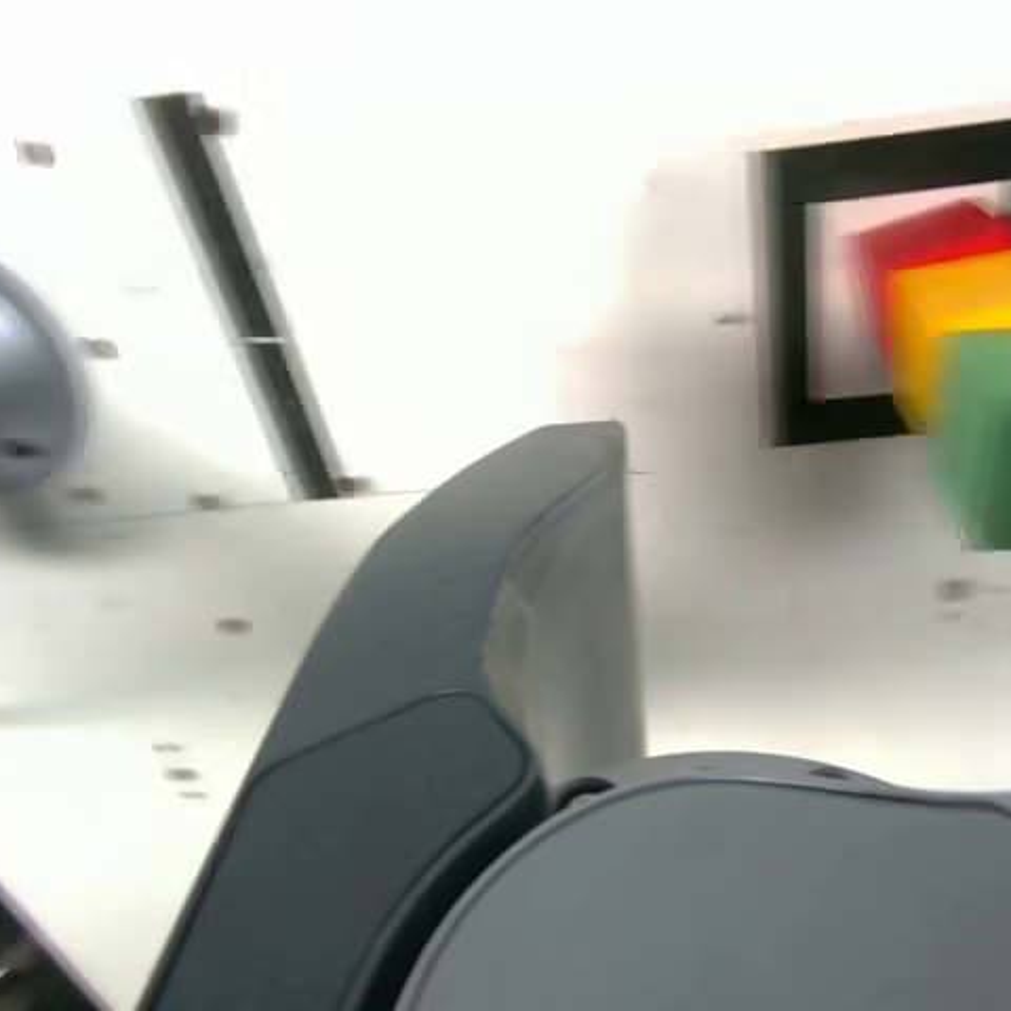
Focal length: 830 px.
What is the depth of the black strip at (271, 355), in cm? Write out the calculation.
Actual size ≈ 14.8 cm
Opposite edges: (168, 95), (328, 498)
Size in pixels = √((328 − 168)² + (498 − 95)²) = 434 px
Depth = focal length × actual size ÷ size in pixels = 830 × 14.8 ÷ 434 = 28.3 cm
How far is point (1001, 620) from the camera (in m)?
0.351
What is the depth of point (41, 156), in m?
0.265
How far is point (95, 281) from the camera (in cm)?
28.7
